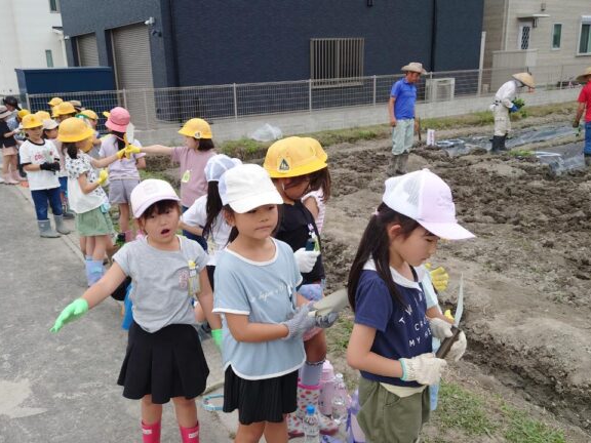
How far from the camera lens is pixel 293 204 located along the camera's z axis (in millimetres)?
2935

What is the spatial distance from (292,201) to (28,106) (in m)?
10.1

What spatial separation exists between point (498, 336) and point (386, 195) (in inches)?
107

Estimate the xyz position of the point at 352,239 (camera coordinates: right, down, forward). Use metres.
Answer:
(0.69, 0.22, 6.58)

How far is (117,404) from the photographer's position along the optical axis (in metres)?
3.43

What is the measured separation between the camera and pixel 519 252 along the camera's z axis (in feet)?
20.1

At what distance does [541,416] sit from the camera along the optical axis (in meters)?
3.46

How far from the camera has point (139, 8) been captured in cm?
1374

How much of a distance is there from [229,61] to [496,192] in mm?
8103

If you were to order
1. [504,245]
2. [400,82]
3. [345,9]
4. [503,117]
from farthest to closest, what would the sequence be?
[345,9] > [503,117] > [400,82] > [504,245]

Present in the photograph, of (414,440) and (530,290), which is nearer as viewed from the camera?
(414,440)

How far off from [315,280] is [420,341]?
2.94ft

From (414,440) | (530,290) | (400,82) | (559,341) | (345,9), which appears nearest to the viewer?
(414,440)

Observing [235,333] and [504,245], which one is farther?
[504,245]

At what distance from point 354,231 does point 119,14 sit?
11.7 metres

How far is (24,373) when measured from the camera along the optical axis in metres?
3.78

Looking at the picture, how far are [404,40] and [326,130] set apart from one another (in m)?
5.01

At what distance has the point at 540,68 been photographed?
21.1 meters

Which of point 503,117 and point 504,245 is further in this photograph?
point 503,117

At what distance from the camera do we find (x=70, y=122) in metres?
4.79

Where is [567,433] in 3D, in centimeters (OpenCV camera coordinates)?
(162, 126, 328)

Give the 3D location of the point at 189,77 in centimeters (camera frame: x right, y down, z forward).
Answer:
(-269, -365, 1331)

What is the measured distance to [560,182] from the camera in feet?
29.5
